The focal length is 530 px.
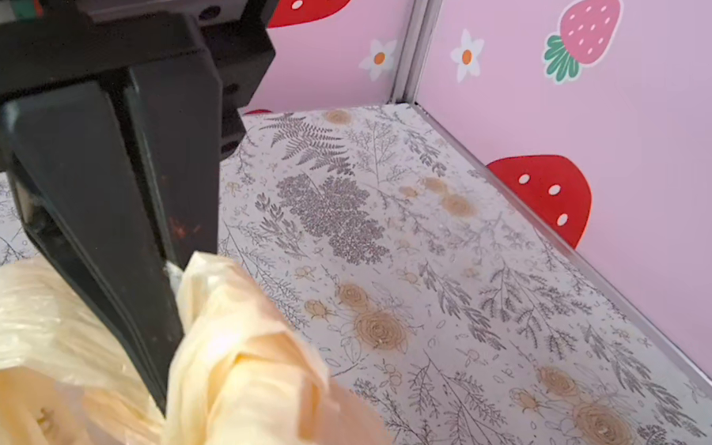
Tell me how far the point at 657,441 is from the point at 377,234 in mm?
271

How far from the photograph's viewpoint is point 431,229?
1.990 feet

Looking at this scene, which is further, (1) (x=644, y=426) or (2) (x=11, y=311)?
(1) (x=644, y=426)

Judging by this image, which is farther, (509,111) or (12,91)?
(509,111)

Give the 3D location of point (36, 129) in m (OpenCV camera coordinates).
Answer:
(-0.059, -0.016, 0.088)

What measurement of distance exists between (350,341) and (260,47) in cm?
34.8

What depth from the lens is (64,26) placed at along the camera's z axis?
3.69 inches

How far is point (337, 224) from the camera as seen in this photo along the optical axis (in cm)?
57.9

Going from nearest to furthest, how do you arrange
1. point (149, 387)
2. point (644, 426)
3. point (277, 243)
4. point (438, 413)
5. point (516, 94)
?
point (149, 387) → point (438, 413) → point (644, 426) → point (277, 243) → point (516, 94)

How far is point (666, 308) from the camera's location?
22.79 inches

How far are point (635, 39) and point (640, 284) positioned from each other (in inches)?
8.69

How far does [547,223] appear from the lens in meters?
0.688

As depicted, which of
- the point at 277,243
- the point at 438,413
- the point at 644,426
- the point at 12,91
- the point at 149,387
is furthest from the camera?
the point at 277,243

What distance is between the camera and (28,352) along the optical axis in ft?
0.374

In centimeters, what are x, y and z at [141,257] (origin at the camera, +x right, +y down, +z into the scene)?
(-4.3, 0.7, 10.0)

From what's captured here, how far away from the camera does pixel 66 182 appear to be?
9.1 centimetres

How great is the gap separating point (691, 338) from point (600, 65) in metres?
0.259

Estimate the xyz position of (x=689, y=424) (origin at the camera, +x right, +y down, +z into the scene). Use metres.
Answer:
(0.243, 0.145, 0.479)

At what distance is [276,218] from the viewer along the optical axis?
56.3 cm

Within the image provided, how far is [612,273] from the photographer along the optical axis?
623mm

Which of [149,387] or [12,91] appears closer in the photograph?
[12,91]

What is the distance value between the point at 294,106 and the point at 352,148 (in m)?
0.173

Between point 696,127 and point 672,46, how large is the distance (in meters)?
0.072
